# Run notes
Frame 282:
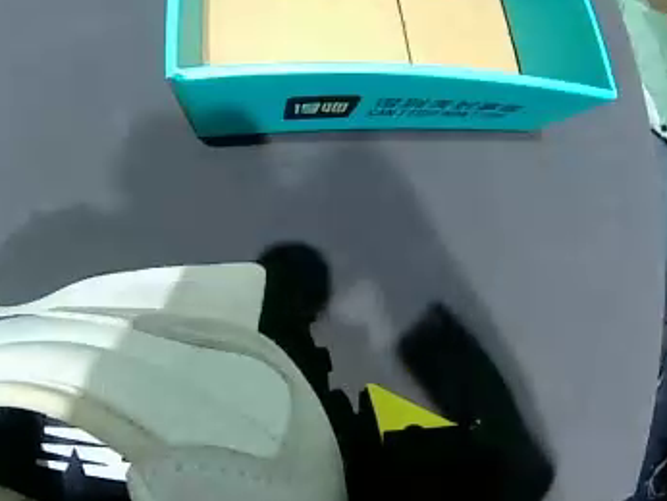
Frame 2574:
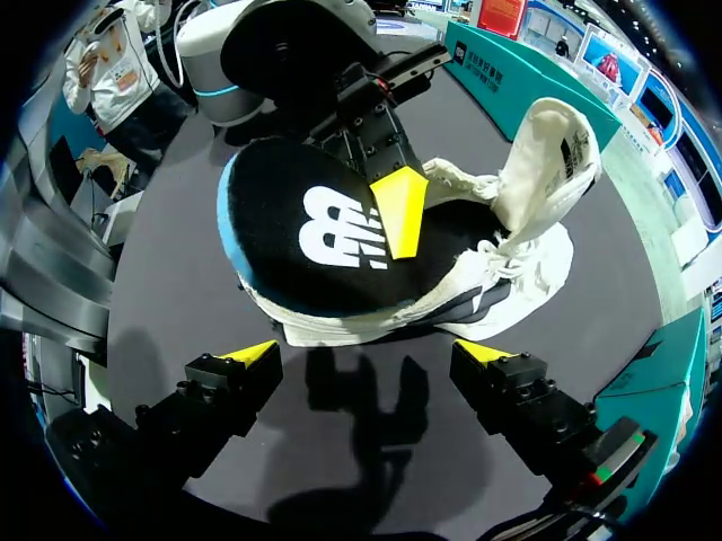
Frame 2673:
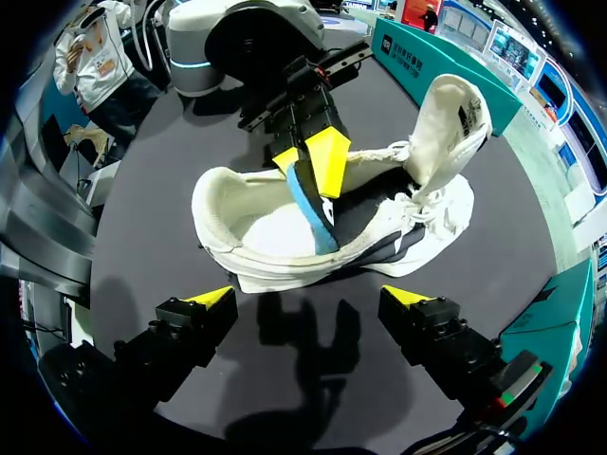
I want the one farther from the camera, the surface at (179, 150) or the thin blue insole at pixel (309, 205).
The surface at (179, 150).

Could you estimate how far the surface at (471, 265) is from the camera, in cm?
19.3 centimetres.

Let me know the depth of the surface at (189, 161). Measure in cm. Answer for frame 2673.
25.3 centimetres.

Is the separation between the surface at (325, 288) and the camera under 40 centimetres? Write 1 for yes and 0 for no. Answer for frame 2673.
1

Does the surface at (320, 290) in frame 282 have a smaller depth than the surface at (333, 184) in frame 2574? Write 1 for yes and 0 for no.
0

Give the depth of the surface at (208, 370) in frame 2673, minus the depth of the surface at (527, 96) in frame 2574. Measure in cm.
-8.5 centimetres.

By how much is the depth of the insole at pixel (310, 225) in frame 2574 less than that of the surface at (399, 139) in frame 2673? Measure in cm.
21.0 centimetres.

